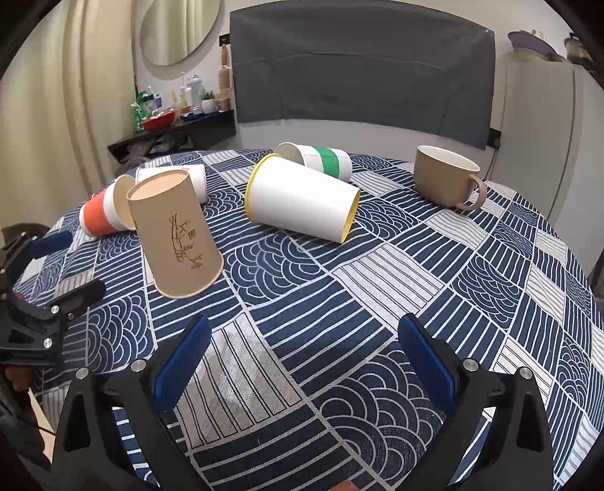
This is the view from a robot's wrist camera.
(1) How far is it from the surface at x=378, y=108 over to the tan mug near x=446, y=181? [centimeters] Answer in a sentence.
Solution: The vector from the surface at x=378, y=108 to the tan mug near x=446, y=181 has a length of 74.0 cm.
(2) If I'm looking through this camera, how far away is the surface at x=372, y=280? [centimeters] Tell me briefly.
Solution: The surface at x=372, y=280 is at a depth of 18.5 cm.
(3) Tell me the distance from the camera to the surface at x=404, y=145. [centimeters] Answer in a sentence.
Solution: From the look of it, the surface at x=404, y=145 is 85.2 cm from the camera.
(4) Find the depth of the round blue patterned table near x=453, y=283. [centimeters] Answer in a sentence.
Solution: The photo places the round blue patterned table near x=453, y=283 at a depth of 17.8 cm.
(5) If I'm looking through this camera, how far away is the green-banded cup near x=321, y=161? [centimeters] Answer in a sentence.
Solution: From the look of it, the green-banded cup near x=321, y=161 is 25.9 cm from the camera.
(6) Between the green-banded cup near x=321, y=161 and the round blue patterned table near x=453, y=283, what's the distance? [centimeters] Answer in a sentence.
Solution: The 3D distance between the green-banded cup near x=321, y=161 and the round blue patterned table near x=453, y=283 comes to 19.5 cm.
